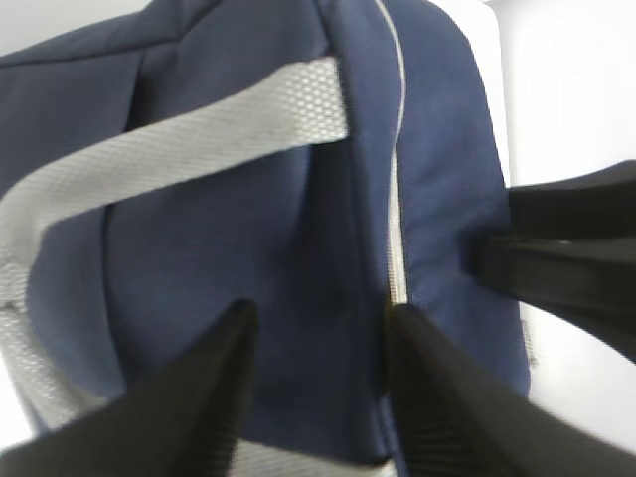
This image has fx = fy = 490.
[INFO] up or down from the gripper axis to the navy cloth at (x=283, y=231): up
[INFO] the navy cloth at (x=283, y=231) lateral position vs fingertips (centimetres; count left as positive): +1.1
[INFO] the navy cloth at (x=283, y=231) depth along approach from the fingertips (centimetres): 1.4
